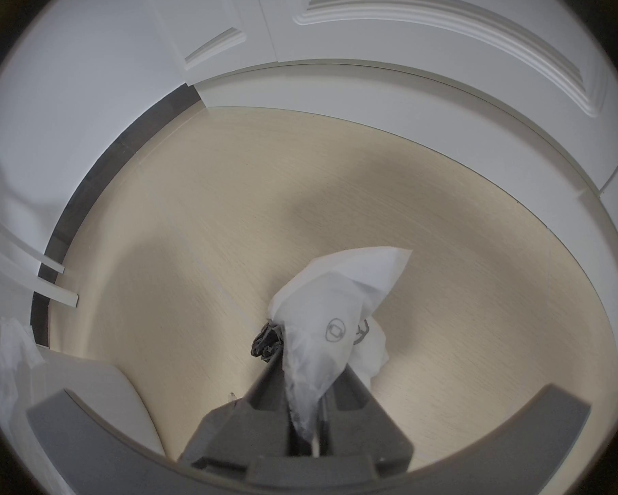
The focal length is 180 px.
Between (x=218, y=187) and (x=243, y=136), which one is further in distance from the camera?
(x=243, y=136)

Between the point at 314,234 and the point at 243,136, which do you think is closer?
the point at 314,234

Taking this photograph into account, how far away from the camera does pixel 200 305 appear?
5.24 inches

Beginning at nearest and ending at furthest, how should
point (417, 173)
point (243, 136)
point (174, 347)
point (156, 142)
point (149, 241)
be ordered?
point (174, 347)
point (417, 173)
point (149, 241)
point (243, 136)
point (156, 142)

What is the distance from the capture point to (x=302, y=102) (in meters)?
0.234

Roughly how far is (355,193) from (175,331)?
0.692 ft

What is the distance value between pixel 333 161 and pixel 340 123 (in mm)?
90

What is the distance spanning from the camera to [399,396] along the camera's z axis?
8.3cm

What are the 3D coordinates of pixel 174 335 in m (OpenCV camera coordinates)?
(-0.124, 0.080, 0.124)

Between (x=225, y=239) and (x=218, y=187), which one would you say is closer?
(x=225, y=239)

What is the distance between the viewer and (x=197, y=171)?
0.748 feet

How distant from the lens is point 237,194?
183 millimetres

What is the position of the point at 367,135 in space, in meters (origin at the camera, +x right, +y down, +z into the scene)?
(0.075, -0.142, 0.195)

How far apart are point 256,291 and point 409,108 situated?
0.791 feet

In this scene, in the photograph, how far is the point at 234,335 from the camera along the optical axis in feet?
0.388

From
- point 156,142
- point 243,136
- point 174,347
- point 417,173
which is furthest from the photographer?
point 156,142

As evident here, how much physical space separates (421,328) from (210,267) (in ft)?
0.582

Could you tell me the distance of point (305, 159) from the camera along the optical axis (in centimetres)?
18.9

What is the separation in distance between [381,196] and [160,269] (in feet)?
0.797

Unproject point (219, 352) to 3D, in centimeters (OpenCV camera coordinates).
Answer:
(-6.9, 8.2, 11.3)

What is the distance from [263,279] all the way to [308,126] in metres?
0.221

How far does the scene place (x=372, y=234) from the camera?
0.449ft

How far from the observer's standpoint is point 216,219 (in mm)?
173
